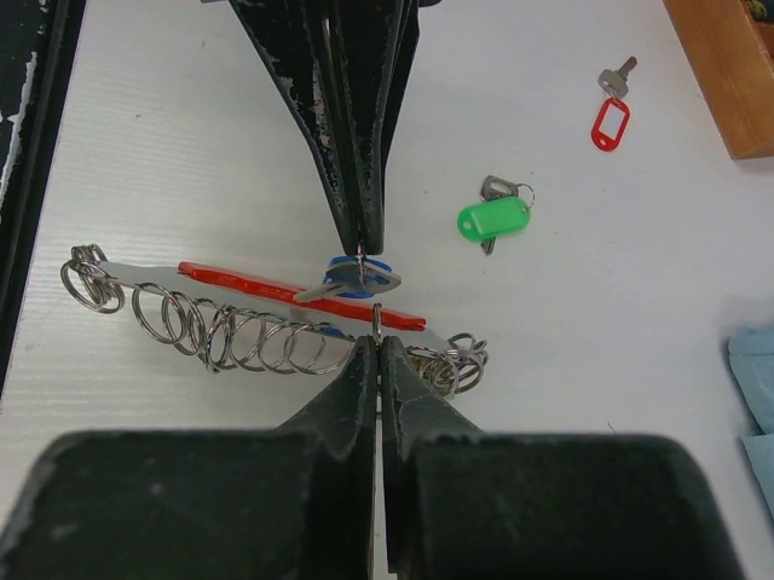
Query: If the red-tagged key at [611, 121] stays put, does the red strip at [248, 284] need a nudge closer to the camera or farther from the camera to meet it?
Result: farther
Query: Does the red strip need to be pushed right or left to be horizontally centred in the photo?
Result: right
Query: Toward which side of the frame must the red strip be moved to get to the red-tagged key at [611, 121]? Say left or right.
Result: right
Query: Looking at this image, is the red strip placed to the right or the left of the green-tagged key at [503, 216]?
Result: left
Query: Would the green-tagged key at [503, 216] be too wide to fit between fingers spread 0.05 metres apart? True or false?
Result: false
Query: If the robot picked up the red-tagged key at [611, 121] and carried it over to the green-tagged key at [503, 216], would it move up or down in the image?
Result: down
